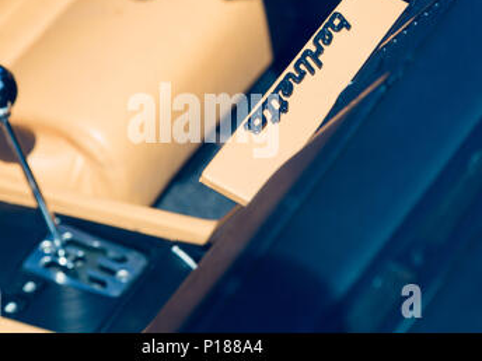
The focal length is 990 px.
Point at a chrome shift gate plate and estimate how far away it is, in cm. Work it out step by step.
Position in the image: (87, 263)
Edge pixels: (28, 256), (142, 270)
Size in the image = sqrt((142 - 28)^2 + (270 - 256)^2) = 115 px
Real size ≈ 11.0 cm
Distance = focal length * real size / size in the image = 990 * 11.0 / 115 = 94.7 cm
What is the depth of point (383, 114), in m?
0.652
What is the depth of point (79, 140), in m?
1.149
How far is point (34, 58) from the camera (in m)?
1.227
